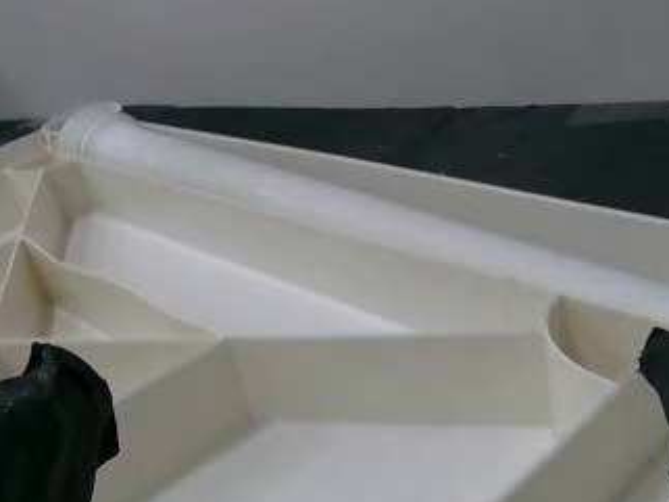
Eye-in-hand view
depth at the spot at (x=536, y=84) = 19.4 in.
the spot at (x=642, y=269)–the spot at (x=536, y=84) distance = 9.3 in.
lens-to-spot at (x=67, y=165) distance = 18.7 in.
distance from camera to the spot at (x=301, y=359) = 10.3 in.
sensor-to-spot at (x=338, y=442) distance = 10.3 in.
